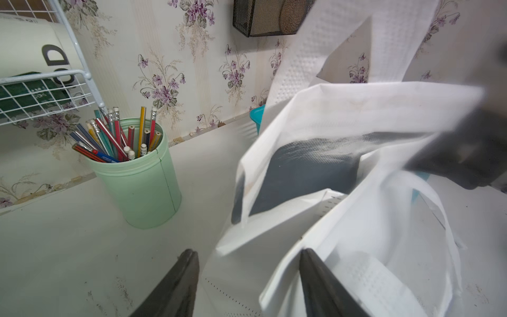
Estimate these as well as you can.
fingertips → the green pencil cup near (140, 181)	21.8 cm.
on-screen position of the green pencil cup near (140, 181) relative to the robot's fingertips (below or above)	Above.
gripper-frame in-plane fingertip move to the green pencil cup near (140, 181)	15.4 cm left, 5.3 cm down.
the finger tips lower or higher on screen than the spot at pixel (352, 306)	Higher.
